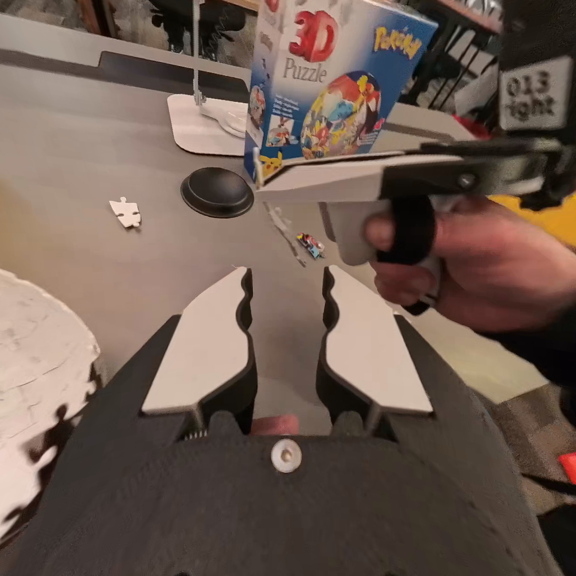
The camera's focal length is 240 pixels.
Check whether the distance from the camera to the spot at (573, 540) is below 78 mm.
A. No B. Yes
A
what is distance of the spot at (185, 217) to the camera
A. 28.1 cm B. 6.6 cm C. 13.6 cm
A
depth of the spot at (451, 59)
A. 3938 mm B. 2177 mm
B
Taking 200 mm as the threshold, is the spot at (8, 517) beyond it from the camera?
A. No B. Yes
A
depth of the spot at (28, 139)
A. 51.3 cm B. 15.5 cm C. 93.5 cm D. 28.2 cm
D
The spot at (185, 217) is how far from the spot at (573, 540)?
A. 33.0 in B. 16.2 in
B
